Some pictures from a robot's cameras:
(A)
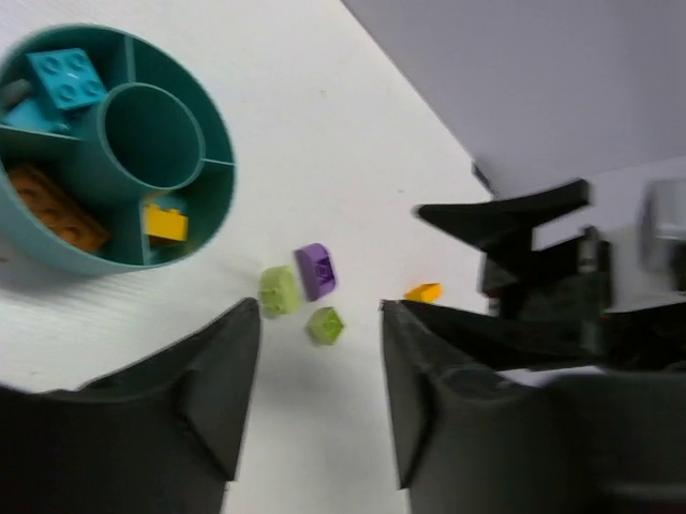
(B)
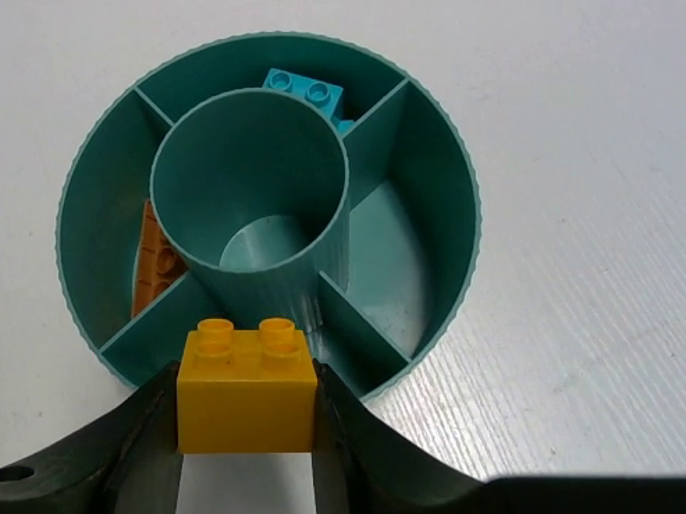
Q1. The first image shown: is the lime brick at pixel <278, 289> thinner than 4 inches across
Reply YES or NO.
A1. YES

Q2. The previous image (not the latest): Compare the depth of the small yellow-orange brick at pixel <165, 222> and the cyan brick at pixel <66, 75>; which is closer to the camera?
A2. cyan brick

